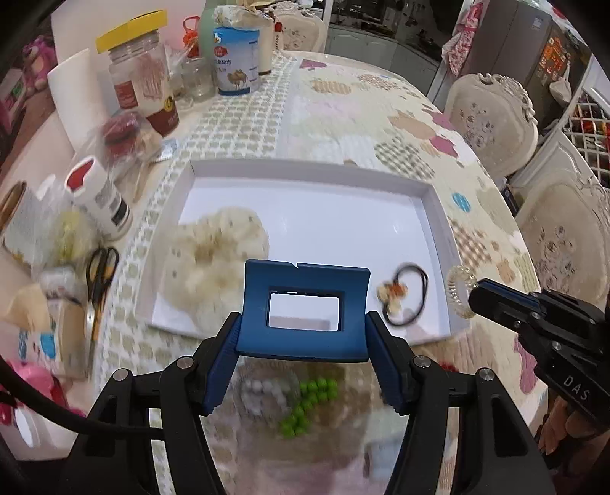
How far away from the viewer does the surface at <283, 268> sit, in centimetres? Estimated at 11.7 centimetres.
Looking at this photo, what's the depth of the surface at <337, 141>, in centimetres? Close to 36.0 centimetres.
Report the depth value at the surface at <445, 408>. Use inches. I'd estimate 2.0 inches.
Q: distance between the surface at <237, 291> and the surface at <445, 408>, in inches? approx 7.1 inches
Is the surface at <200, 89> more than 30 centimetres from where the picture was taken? yes
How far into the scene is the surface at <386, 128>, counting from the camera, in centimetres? Roughly 40.6 centimetres from the viewpoint.
